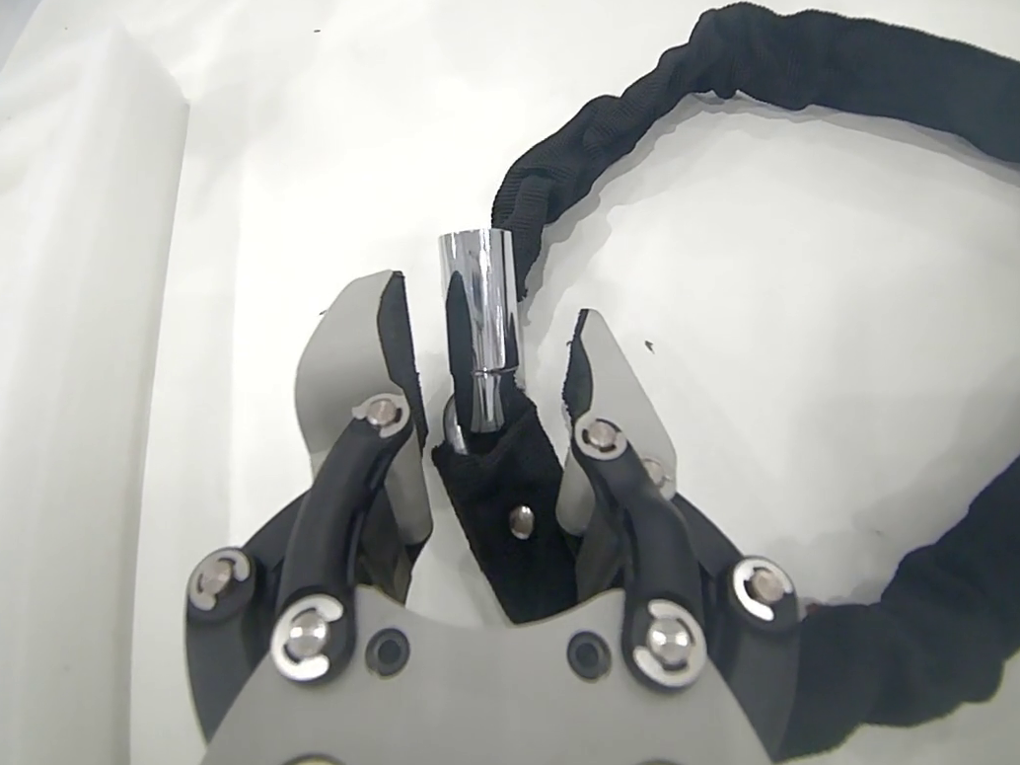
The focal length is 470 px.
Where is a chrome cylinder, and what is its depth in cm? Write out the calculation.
Location: (475, 260)
Edges: (475, 230), (489, 433)
Size in pixels = √((489 − 475)² + (433 − 230)²) = 203 px
Real size ≈ 4.8 cm
Depth = focal length × real size / size in pixels = 470 × 4.8 / 203 = 11.1 cm
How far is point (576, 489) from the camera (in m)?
0.085
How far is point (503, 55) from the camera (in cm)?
21.0
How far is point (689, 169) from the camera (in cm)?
16.4
